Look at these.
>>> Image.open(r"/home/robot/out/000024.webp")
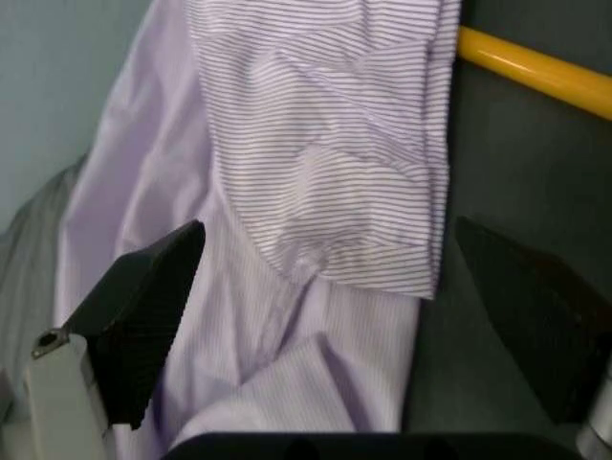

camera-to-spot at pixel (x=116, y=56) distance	42.6 centimeters.
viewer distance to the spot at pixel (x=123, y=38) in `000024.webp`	41.1 centimeters.
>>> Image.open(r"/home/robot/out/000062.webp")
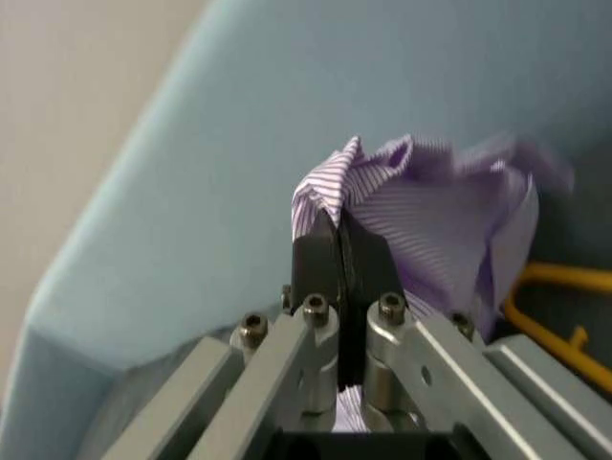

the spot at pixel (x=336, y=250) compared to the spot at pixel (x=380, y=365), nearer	The spot at pixel (x=380, y=365).
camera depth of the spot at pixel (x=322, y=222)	14.5 centimeters.
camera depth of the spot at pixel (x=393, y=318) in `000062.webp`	9.3 centimeters.
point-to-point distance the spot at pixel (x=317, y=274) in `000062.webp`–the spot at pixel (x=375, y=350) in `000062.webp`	3.0 centimeters.
